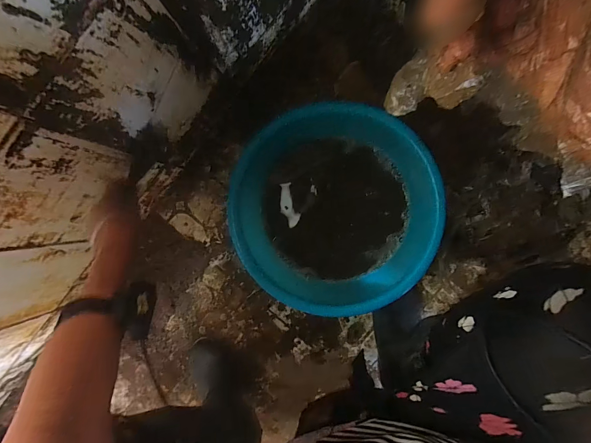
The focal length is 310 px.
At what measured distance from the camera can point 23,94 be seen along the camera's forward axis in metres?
0.32

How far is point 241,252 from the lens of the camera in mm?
567

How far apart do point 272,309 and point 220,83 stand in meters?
0.50

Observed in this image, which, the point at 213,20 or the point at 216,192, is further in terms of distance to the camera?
the point at 216,192

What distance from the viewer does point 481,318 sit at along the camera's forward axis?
327 millimetres

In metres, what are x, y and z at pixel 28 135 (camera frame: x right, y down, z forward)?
(-0.307, -0.099, 0.358)

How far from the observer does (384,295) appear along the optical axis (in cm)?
55.0

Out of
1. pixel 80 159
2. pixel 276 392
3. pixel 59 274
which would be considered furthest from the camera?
pixel 276 392

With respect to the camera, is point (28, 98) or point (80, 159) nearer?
point (28, 98)

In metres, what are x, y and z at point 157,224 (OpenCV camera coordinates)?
(-0.316, 0.008, 0.718)

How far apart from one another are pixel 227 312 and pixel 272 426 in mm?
264

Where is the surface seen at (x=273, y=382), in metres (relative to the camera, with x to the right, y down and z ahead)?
(-0.049, 0.356, 0.692)

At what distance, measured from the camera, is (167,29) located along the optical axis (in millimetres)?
417

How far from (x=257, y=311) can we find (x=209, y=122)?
16.90 inches

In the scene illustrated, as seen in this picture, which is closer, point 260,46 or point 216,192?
point 260,46

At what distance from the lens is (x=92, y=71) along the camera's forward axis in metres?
0.37

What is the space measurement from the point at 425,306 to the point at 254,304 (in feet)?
1.20

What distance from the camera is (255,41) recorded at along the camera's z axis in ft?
1.98

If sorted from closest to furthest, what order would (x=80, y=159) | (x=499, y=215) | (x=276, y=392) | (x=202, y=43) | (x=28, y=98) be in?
(x=28, y=98)
(x=80, y=159)
(x=202, y=43)
(x=499, y=215)
(x=276, y=392)

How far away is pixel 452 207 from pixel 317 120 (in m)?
0.33

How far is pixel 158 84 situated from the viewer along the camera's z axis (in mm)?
472

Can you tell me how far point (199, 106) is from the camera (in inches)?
23.90

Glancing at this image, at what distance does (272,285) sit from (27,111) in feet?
1.35
